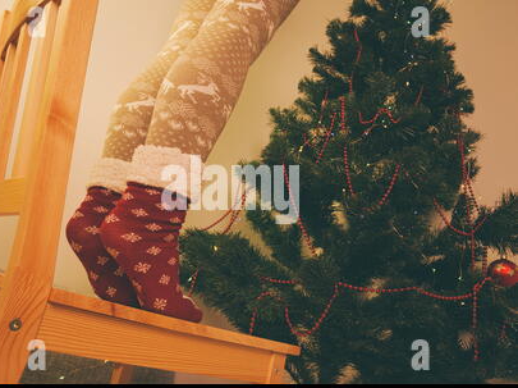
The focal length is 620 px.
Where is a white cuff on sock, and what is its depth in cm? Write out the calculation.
Location: (168, 170)
Opposite edges: (132, 159), (201, 181)
Size in the image = √((201 − 132)² + (181 − 159)²) = 72 px
Physical size ≈ 10.9 cm
Distance from the camera = focal length × physical size / size in the image = 620 × 10.9 / 72 = 93.9 cm
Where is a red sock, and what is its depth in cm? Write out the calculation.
Location: (150, 250)
Opposite edges: (128, 185), (174, 316)
Size in the image = √((174 − 128)² + (316 − 185)²) = 139 px
Physical size ≈ 21.2 cm
Distance from the camera = focal length × physical size / size in the image = 620 × 21.2 / 139 = 94.6 cm
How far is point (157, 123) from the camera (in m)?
0.96
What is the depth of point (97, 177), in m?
1.10
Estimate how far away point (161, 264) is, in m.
0.96
